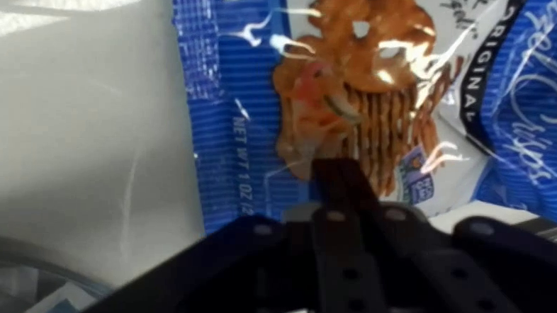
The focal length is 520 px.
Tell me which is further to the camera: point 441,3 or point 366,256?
point 441,3

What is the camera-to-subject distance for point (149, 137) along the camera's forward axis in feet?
0.629

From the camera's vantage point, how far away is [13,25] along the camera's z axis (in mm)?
165

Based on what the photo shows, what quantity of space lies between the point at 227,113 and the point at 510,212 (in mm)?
129

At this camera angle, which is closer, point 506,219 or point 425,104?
point 425,104

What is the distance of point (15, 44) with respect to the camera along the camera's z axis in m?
0.167

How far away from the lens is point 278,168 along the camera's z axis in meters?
0.193

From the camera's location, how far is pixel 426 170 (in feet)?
0.639

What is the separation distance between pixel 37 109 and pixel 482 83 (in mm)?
157

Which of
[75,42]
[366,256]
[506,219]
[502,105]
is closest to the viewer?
[366,256]

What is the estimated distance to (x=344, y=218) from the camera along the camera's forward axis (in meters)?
0.128

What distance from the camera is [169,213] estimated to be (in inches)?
8.22

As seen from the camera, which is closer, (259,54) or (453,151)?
(259,54)

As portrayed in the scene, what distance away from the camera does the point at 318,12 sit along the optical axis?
0.169 m

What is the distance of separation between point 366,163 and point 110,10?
0.103 metres

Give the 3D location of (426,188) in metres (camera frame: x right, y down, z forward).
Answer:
(0.054, 0.012, 0.198)

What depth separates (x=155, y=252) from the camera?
216 mm

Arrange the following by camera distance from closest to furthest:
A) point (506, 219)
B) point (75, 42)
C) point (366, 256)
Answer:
point (366, 256)
point (75, 42)
point (506, 219)

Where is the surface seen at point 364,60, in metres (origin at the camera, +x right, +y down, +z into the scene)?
(0.028, -0.032, 0.175)

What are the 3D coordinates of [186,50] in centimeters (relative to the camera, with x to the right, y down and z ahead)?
(-3.1, -3.6, 17.2)

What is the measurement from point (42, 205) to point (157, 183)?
45mm

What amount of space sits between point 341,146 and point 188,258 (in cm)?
9.1
